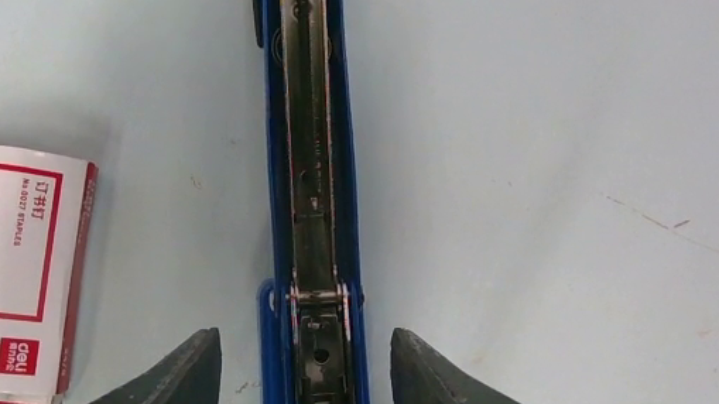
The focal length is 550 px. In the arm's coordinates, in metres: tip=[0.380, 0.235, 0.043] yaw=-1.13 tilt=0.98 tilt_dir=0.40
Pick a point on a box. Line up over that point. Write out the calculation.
Box: pixel (17, 206)
Going straight down, the gripper lands at: (304, 342)
Error right in the picture ≈ -0.080 m
Error up in the picture ≈ 0.038 m
Picture right, in the arm's axes = (cos(yaw), sin(yaw)) = (cos(-1.13), sin(-1.13)) = (0.427, -0.904)
Picture up, in the arm's axes = (-sin(yaw), cos(yaw)) = (0.904, 0.427)
Move = error right · picture right + error up · picture up = -0.080 · (0.427, -0.904) + 0.038 · (0.904, 0.427) = (0.000, 0.089) m
New position = tip + move = (0.380, 0.235) + (0.000, 0.089) = (0.380, 0.324) m
Distance to move = √(0.000² + 0.089²) = 0.089 m
Lined up before moving (within 0.02 m)? 0.089 ≥ 0.02, so no
